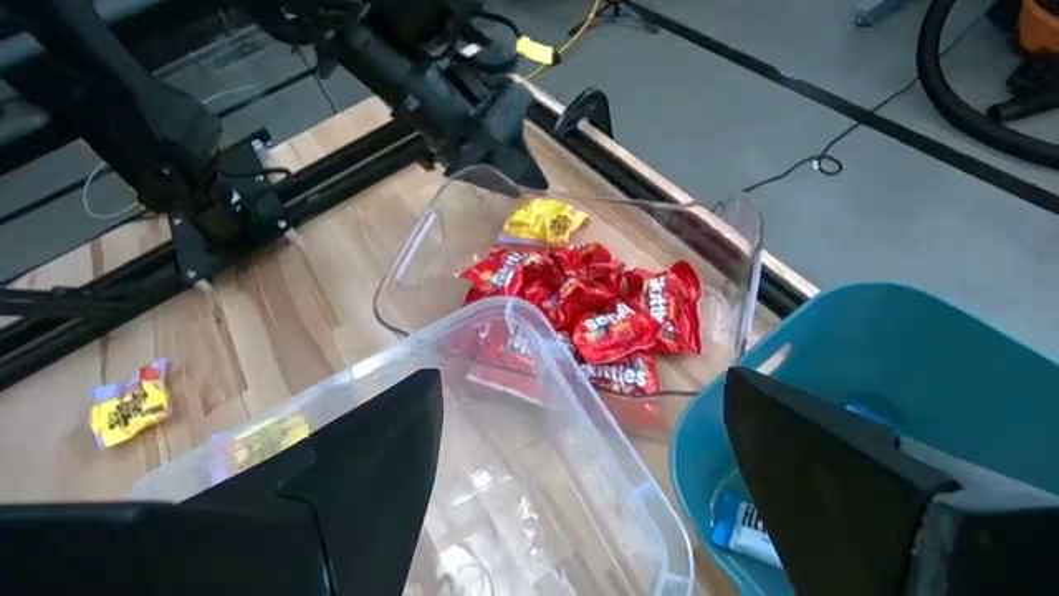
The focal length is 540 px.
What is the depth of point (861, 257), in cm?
143.3
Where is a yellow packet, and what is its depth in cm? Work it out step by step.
Location: (546, 221)
Edge pixels: (512, 215), (580, 226)
Size in the image = √((580 - 512)² + (226 - 215)²) = 69 px
True size ≈ 7.0 cm
Depth = focal length · true size / size in the image = 540 · 7.0 / 69 = 54.8 cm
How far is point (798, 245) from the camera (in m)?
1.491
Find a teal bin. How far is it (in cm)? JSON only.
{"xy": [881, 348], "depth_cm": 32.8}
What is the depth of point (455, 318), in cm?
30.9
